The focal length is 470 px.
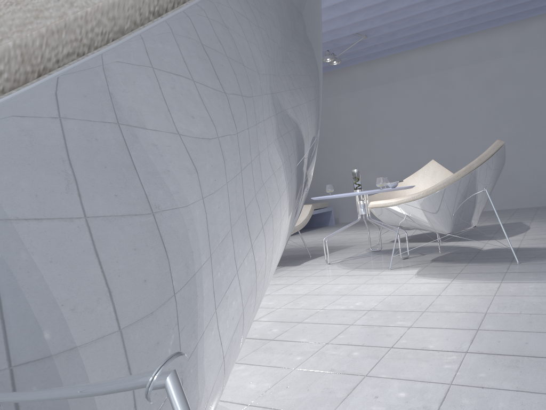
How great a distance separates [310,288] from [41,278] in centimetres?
275

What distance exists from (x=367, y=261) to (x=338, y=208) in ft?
14.7

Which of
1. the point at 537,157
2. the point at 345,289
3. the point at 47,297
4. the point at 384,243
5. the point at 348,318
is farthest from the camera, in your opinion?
the point at 537,157

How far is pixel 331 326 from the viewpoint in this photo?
202 cm

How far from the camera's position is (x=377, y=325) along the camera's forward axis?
76.8 inches

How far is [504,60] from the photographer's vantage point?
661 cm

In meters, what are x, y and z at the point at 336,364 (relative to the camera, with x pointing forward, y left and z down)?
(1.58, -0.21, 0.53)

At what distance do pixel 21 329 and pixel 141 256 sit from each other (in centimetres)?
6

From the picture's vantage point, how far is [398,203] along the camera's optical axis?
9.59 ft

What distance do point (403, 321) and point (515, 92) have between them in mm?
5781

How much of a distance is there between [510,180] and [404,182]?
8.94ft

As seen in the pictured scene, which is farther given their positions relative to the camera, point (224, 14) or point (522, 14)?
point (522, 14)

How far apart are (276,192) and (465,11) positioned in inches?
250

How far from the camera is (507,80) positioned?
661 cm

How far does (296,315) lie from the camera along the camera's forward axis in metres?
2.28

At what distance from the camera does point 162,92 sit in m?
0.21

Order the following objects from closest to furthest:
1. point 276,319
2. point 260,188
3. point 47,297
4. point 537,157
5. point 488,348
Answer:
point 47,297
point 260,188
point 488,348
point 276,319
point 537,157

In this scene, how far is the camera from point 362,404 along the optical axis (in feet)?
4.16

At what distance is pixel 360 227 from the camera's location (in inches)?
263

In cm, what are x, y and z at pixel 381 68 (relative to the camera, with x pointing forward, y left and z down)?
(752, -173, -218)

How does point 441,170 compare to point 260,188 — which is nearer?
point 260,188

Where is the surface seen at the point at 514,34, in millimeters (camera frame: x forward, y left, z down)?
(6524, -3336, -2350)

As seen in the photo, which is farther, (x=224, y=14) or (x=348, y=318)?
(x=348, y=318)
